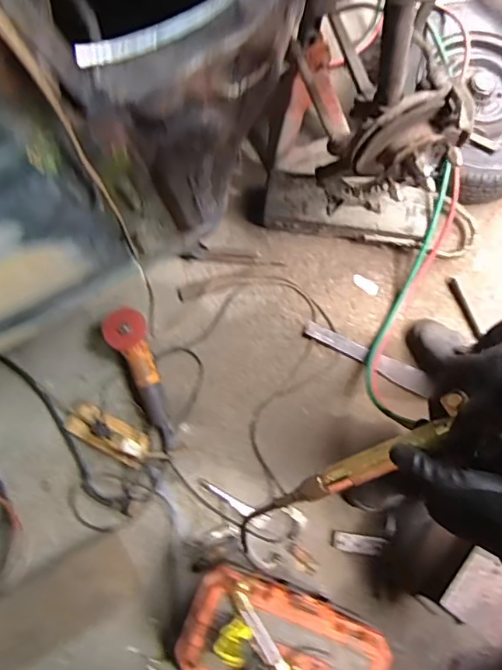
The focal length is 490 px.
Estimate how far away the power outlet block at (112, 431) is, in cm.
116.8
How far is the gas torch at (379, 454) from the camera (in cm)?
49.6
